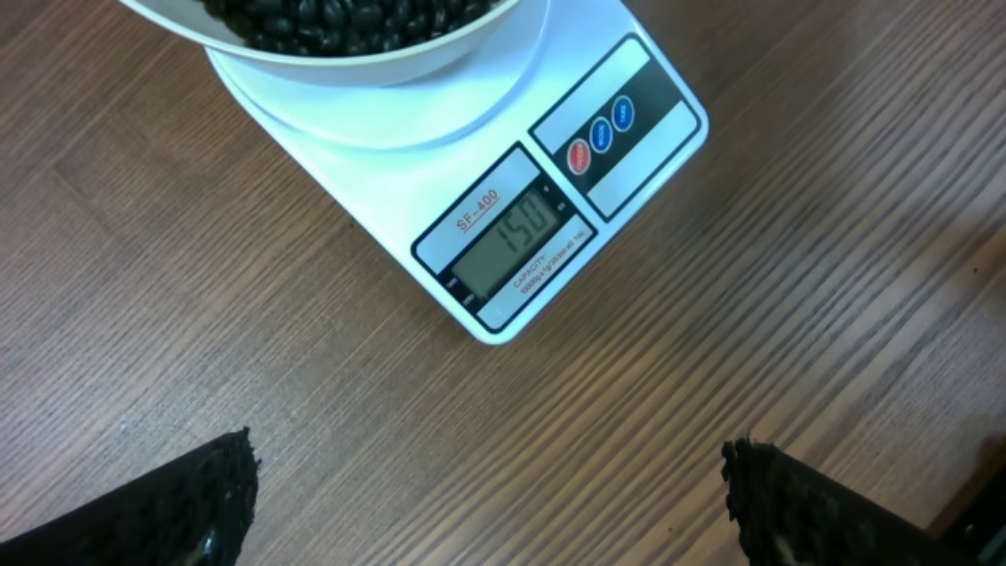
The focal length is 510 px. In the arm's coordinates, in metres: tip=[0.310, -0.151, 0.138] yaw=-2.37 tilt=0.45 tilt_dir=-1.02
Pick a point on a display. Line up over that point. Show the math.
Display: pixel (511, 238)
Going straight down, the gripper lands at: (469, 349)
Error right in the picture ≈ 0.018 m
Error up in the picture ≈ 0.053 m
Picture right, in the arm's axes = (cos(yaw), sin(yaw)) = (cos(-2.37), sin(-2.37)) = (-0.717, -0.697)
Picture up, in the arm's axes = (-sin(yaw), cos(yaw)) = (0.697, -0.717)
Move = error right × picture right + error up × picture up = 0.018 × (-0.717, -0.697) + 0.053 × (0.697, -0.717) = (0.024, -0.051) m
Target = tip + move = (0.310, -0.151) + (0.024, -0.051) = (0.334, -0.202) m
Length of the move = √(0.024² + (-0.051)²) = 0.056 m
Lined up before moving (within 0.02 m)? 0.056 ≥ 0.02, so no
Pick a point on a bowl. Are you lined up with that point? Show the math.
Bowl: pixel (382, 69)
Going straight down, the gripper lands at: (469, 349)
Error right in the picture ≈ -0.028 m
Error up in the picture ≈ 0.093 m
Picture right, in the arm's axes = (cos(yaw), sin(yaw)) = (cos(-2.37), sin(-2.37)) = (-0.717, -0.697)
Picture up, in the arm's axes = (-sin(yaw), cos(yaw)) = (0.697, -0.717)
Move = error right × picture right + error up × picture up = -0.028 × (-0.717, -0.697) + 0.093 × (0.697, -0.717) = (0.085, -0.047) m
Target = tip + move = (0.310, -0.151) + (0.085, -0.047) = (0.395, -0.198) m
Length of the move = √(0.085² + (-0.047)²) = 0.097 m
Lined up (within 0.02 m)? 0.097 ≥ 0.02, so no
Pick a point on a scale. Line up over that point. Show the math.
Scale: pixel (494, 162)
Going straight down, the gripper lands at: (469, 349)
Error right in the picture ≈ 0.009 m
Error up in the picture ≈ 0.084 m
Picture right, in the arm's axes = (cos(yaw), sin(yaw)) = (cos(-2.37), sin(-2.37)) = (-0.717, -0.697)
Picture up, in the arm's axes = (-sin(yaw), cos(yaw)) = (0.697, -0.717)
Move = error right × picture right + error up × picture up = 0.009 × (-0.717, -0.697) + 0.084 × (0.697, -0.717) = (0.052, -0.067) m
Target = tip + move = (0.310, -0.151) + (0.052, -0.067) = (0.362, -0.218) m
Length of the move = √(0.052² + (-0.067)²) = 0.085 m
Lined up before moving (within 0.02 m)? 0.085 ≥ 0.02, so no
